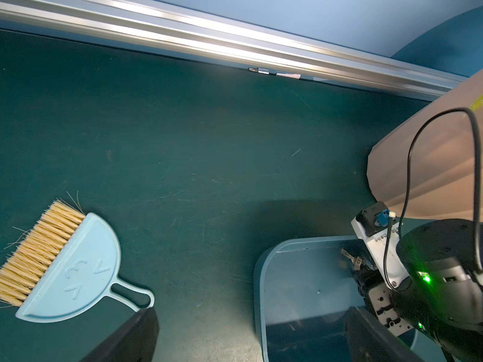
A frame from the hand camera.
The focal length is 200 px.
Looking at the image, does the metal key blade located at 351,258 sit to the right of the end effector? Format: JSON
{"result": true}
